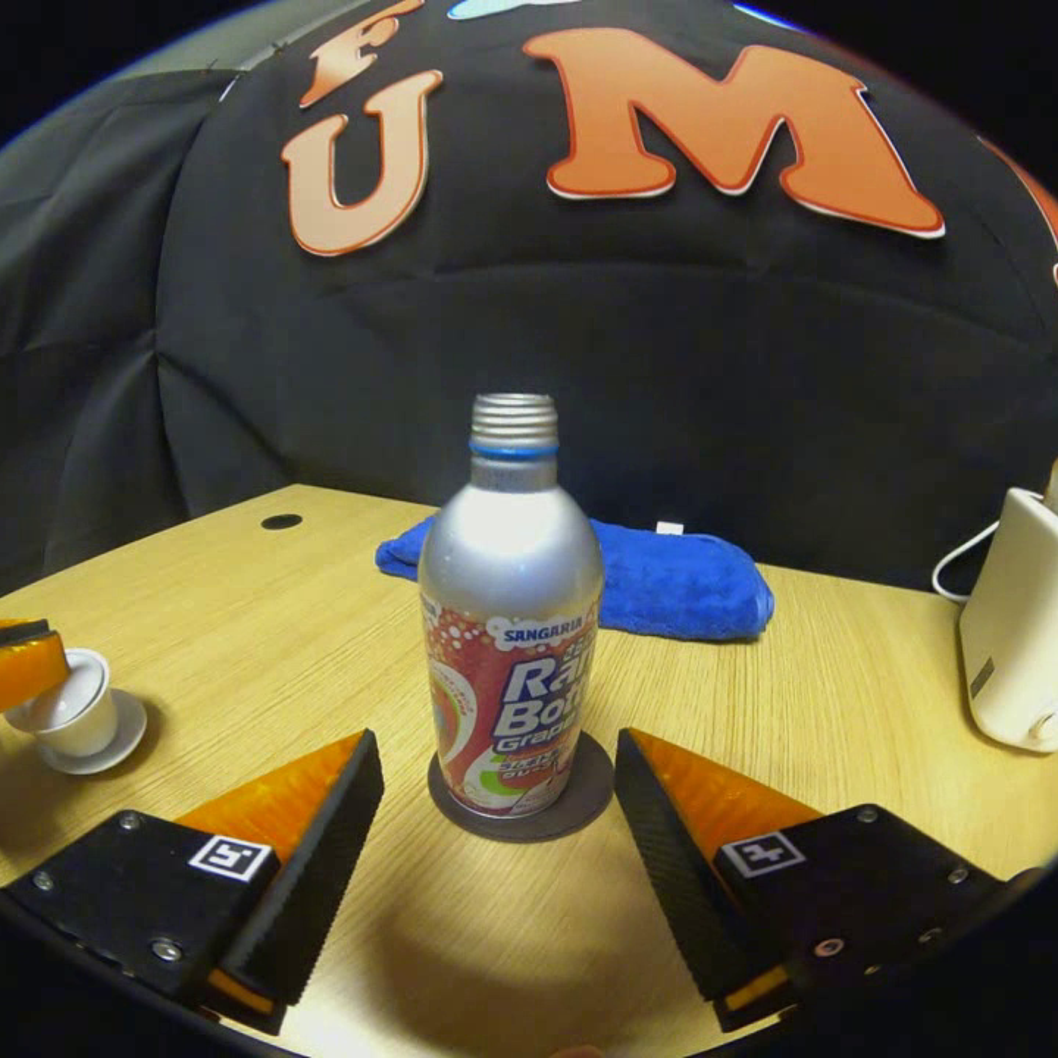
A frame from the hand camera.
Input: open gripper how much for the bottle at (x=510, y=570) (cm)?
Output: around 5.0 cm
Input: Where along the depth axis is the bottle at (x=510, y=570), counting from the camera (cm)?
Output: around 11.9 cm
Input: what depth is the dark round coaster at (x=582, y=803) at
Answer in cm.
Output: around 17.9 cm
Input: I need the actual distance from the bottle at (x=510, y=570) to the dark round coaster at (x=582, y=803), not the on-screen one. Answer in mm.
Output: around 144 mm
